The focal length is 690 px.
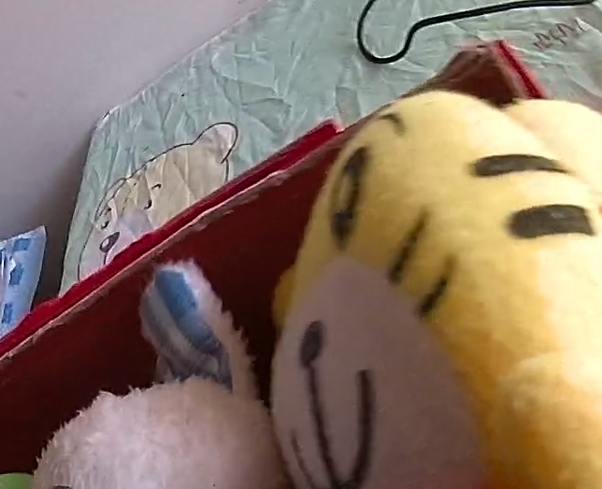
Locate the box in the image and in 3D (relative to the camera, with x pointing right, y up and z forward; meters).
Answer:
[84,342], at (-0.077, -0.035, 0.239)

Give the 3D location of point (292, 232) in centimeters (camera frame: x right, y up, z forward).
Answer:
(-0.3, 0.4, 21.0)

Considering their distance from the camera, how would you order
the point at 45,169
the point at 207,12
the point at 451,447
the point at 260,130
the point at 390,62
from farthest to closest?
the point at 45,169 → the point at 207,12 → the point at 260,130 → the point at 390,62 → the point at 451,447

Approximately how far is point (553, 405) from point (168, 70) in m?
0.585

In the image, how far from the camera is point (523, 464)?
0.094 m

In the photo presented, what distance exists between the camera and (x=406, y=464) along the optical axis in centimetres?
10.3

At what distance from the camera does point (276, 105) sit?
48.1cm

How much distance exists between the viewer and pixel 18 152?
670 millimetres

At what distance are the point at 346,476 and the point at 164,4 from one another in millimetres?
547

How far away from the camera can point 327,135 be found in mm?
198

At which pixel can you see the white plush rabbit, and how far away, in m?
[170,475], 0.128 m

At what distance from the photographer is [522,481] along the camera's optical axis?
0.305 ft

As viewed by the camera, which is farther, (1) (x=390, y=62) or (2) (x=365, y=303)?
(1) (x=390, y=62)

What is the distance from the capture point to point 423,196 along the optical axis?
119 millimetres

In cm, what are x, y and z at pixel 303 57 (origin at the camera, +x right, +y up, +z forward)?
(0.5, 13.7, 49.8)

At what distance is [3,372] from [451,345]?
19.7 cm

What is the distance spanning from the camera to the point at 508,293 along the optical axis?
10.5cm

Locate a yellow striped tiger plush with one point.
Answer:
(488,307)

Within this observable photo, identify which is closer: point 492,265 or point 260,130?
point 492,265

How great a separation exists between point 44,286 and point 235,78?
32.8 centimetres
